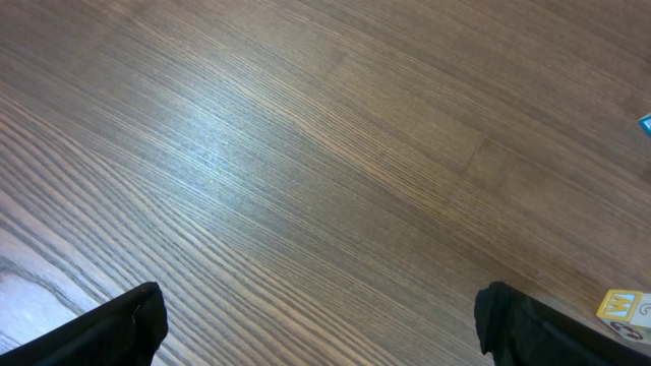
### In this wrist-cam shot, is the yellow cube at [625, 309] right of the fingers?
Yes

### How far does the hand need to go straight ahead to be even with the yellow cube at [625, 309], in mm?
Roughly 129 mm ahead of the tips.

